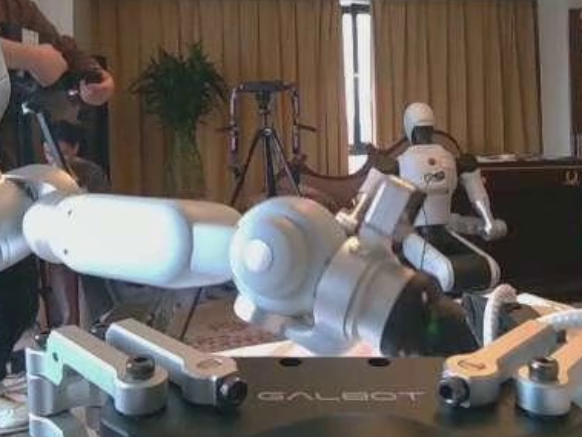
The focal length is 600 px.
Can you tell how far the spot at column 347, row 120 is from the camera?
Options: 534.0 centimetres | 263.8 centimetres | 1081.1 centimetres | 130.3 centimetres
534.0 centimetres
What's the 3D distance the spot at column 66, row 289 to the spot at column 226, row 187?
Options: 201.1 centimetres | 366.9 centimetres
201.1 centimetres
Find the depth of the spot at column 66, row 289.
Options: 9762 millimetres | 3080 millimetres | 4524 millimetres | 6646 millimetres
3080 millimetres
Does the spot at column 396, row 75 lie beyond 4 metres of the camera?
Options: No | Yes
Yes
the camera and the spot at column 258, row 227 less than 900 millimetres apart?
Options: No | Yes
Yes
